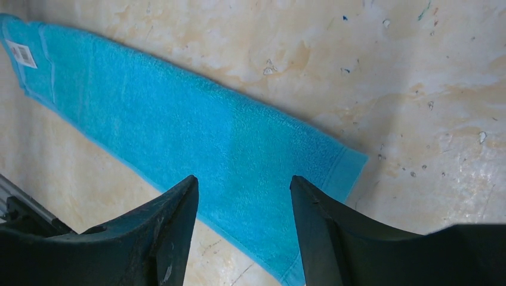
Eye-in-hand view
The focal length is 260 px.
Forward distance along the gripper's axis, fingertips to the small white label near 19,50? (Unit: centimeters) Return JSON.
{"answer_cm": 24.1}
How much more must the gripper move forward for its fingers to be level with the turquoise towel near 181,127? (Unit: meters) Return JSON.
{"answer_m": 0.087}
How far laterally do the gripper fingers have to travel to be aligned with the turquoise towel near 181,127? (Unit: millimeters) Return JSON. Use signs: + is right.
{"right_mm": -63}
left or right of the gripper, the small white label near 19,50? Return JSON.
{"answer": "left"}
